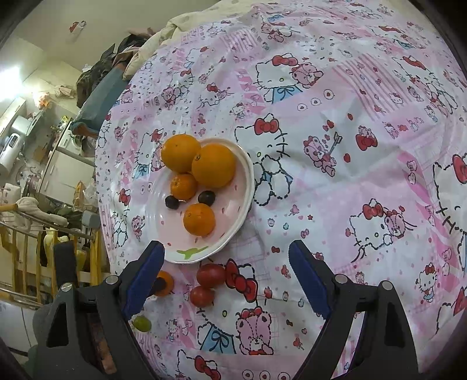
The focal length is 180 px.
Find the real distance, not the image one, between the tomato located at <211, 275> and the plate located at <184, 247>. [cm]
Around 6 centimeters.
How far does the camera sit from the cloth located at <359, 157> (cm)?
Around 16 centimeters.
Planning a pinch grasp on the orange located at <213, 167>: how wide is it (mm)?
Around 57 millimeters.
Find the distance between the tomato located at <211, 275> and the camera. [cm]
Around 20 centimeters.
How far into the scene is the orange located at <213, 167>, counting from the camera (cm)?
Around 23 centimeters.
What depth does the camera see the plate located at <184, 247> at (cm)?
Around 24 centimeters.
